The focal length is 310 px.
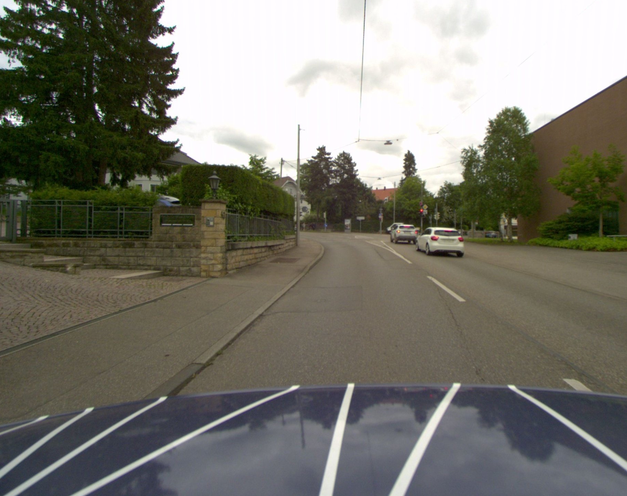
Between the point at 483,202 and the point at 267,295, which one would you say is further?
the point at 483,202

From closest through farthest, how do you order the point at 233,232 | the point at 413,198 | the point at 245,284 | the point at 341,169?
the point at 245,284
the point at 233,232
the point at 413,198
the point at 341,169

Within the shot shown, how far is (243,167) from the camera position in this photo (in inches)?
983

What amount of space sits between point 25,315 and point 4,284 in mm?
2024

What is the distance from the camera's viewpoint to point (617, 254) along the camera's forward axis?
1333 centimetres

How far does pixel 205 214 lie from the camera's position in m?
8.81

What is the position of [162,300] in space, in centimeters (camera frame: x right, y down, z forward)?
(-308, 107, 707)

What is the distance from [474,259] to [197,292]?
12.3 metres

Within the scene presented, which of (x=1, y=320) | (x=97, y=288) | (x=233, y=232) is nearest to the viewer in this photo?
(x=1, y=320)

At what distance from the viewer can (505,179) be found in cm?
2308

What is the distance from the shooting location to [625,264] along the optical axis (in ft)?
35.4

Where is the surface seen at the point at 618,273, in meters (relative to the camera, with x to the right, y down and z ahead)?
(10.40, 0.89, 9.48)

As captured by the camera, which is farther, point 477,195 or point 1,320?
point 477,195

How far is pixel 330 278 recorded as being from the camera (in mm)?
10051

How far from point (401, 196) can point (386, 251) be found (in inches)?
1804

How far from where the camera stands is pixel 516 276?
9.58m

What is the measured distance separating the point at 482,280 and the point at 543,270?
12.7 ft

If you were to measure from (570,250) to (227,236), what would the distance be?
18535 mm

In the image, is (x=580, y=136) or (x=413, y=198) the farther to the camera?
(x=413, y=198)

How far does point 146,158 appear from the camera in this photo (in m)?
21.7

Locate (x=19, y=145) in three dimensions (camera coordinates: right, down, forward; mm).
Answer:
(-15752, -5663, 18887)

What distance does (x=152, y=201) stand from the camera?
9.56 m

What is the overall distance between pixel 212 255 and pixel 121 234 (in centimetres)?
280
